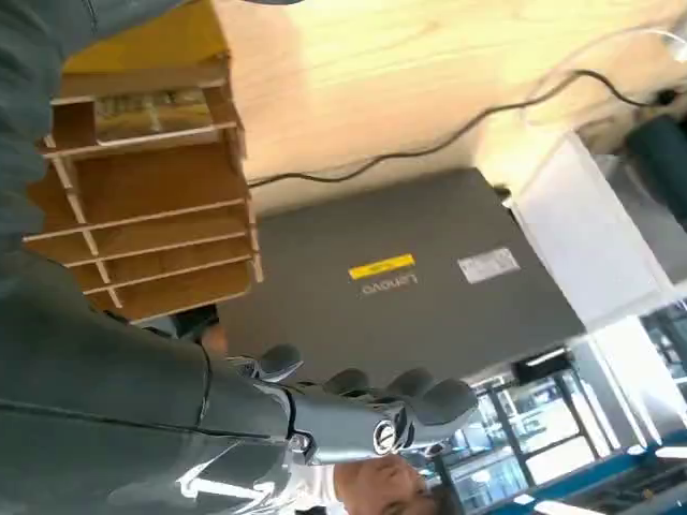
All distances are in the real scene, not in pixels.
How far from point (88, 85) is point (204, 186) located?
0.09 metres

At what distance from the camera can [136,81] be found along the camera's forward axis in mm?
253

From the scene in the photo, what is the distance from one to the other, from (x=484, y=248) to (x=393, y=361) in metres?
0.17

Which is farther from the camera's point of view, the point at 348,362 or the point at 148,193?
the point at 348,362

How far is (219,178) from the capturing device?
1.050 ft

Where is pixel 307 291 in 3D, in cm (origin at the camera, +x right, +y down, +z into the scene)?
(-3.8, 3.6, 49.3)

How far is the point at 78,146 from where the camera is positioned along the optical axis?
25.4 centimetres

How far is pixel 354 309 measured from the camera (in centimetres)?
48.2

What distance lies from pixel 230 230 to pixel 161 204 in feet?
0.16

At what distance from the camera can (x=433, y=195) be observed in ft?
1.86

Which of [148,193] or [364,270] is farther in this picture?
[364,270]

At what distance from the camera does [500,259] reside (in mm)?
520

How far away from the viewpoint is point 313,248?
523mm

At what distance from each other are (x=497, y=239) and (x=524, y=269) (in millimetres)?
46

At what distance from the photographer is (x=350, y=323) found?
473 mm

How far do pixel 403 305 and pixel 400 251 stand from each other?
0.220ft

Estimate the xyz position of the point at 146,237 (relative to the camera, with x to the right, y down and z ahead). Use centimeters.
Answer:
(-13.2, -1.3, 31.5)

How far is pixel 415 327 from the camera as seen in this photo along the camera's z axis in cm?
47.3

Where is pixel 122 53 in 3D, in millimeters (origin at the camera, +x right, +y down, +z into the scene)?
(-121, -112, 258)

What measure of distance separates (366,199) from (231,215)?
0.841ft
